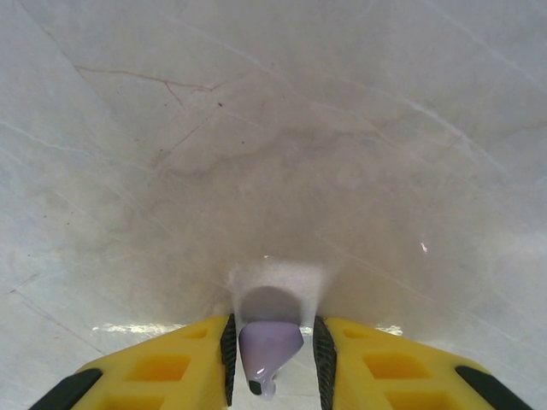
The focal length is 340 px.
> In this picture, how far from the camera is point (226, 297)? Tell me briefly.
Close to 8.9 cm.
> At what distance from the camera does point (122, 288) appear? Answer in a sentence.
The camera is 9.0 cm from point (122, 288).
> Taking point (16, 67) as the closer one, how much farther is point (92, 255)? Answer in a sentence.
It's 2.0 cm farther away.
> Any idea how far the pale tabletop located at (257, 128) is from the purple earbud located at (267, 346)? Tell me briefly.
Approximately 5.4 cm.
